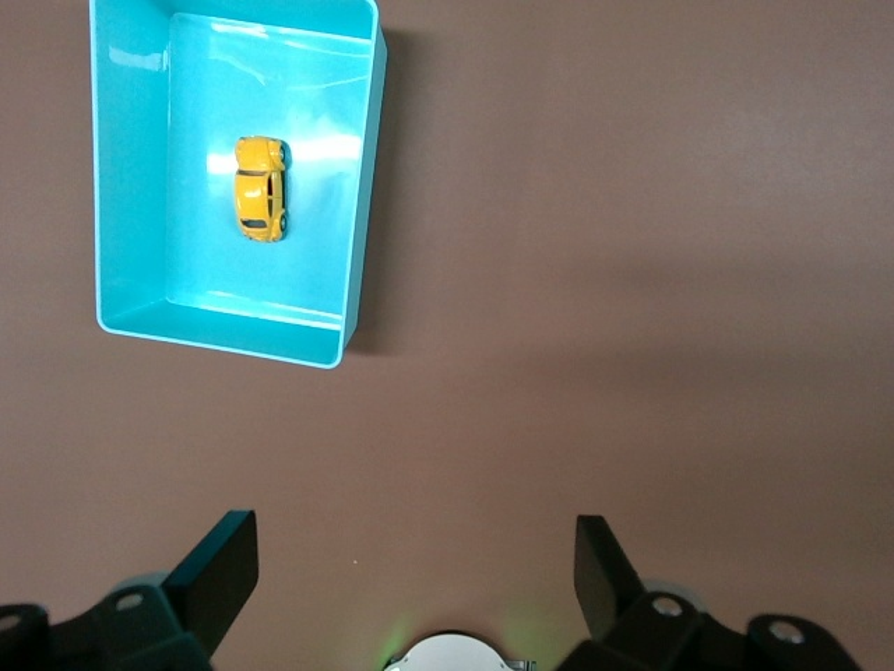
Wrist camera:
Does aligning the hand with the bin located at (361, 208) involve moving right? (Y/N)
N
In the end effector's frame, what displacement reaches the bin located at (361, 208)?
3.0 inches left, 6.2 inches up and 14.5 inches forward
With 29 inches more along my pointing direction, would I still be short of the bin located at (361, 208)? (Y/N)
N
